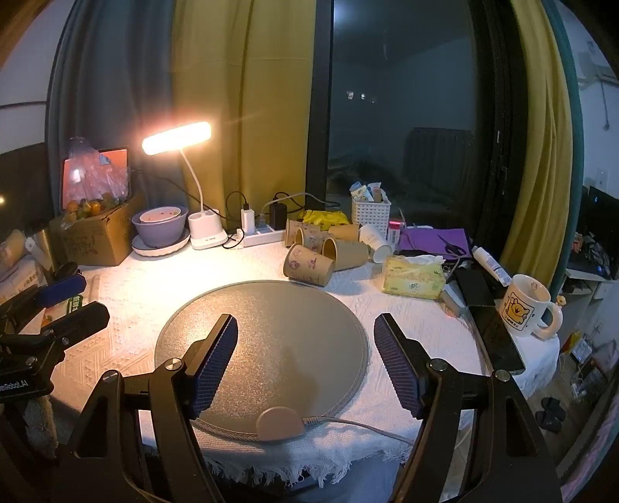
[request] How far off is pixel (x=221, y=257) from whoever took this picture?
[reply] roughly 55.5 centimeters
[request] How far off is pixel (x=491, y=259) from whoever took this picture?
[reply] roughly 42.1 centimeters
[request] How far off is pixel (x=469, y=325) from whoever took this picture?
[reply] roughly 33.5 centimeters
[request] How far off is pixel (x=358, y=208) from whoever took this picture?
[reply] roughly 60.7 centimeters
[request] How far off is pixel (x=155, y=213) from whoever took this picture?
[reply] roughly 56.3 centimeters
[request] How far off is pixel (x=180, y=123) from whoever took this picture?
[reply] roughly 48.4 centimeters
